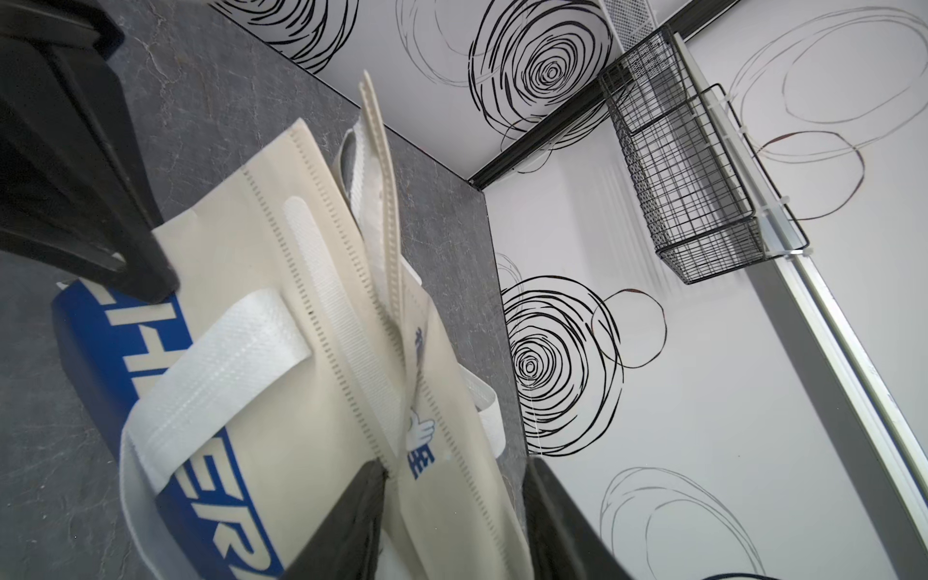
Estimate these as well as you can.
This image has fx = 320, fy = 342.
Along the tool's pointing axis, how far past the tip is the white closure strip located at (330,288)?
35mm
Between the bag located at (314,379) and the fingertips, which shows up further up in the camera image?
the bag located at (314,379)
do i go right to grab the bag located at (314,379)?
no
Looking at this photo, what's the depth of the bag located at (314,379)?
111mm
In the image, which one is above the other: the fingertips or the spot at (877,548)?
the fingertips
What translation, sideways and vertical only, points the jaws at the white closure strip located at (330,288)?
left: 43mm; up: 39mm
